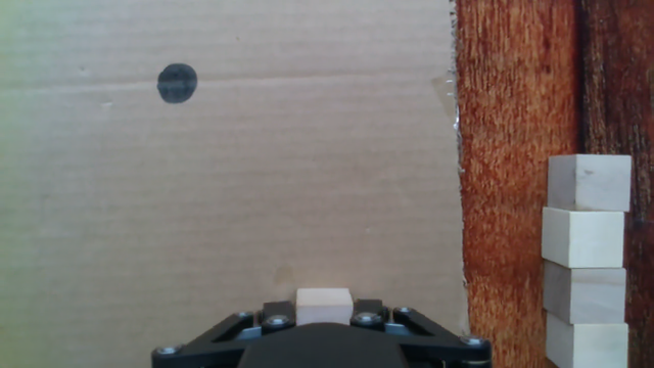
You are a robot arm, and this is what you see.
<question>20 centimetres — is the dark wood table at pixel (x=511, y=153) closer than that to the camera?</question>
<answer>Nope.</answer>
<question>What is the distance between the camera and the cardboard sheet at pixel (x=255, y=184) (centimeters)? Round it. Just the number.</question>
<answer>26</answer>
<question>The spot at (x=226, y=184) is less than 40 centimetres from camera, true?</question>
<answer>Yep.</answer>
<question>Quick one: depth of the small pale block at pixel (x=324, y=305) (centimeters)? Round it. Just the number.</question>
<answer>23</answer>
<question>Say the depth of the spot at (x=222, y=115). (Unit: centimeters) Round it. Just the number.</question>
<answer>25</answer>
